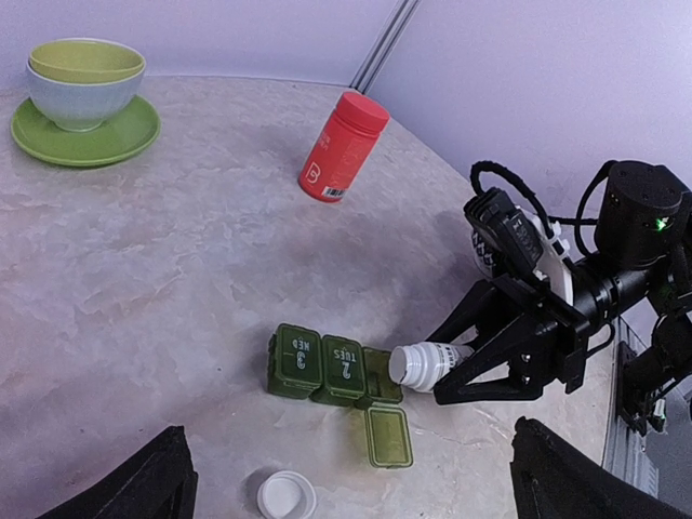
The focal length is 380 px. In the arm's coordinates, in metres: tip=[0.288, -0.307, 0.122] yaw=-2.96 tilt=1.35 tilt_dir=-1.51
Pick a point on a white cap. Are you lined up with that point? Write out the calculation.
White cap: pixel (287, 496)
Spot straight below the gripper: (250, 514)
Gap right in the image ≈ 0.019 m
Gap up in the image ≈ 0.013 m
Image right, in the arm's axes = (cos(yaw), sin(yaw)) = (cos(-2.96), sin(-2.96)) = (-0.984, -0.181)
Image up, in the arm's axes = (-sin(yaw), cos(yaw)) = (0.181, -0.984)
Move = gap right × image right + gap up × image up = 0.019 × (-0.984, -0.181) + 0.013 × (0.181, -0.984) = (-0.016, -0.016) m
New position = tip + move = (0.288, -0.307) + (-0.016, -0.016) = (0.272, -0.323) m
Length of the move = √((-0.016)² + (-0.016)²) = 0.023 m
Lined up (within 0.02 m)? 0.023 ≥ 0.02, so no
